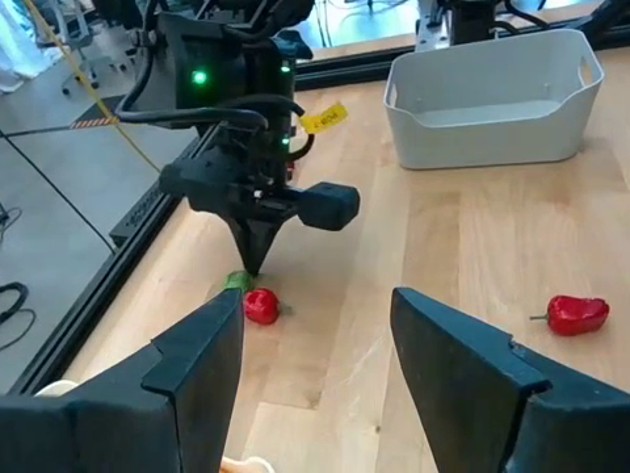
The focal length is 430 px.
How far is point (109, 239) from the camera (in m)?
2.18
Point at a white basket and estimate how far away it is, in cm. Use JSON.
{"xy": [491, 99], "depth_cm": 51.5}
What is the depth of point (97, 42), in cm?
450.0
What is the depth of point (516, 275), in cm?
34.4
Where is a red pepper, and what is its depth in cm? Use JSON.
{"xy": [575, 315], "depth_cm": 28.5}
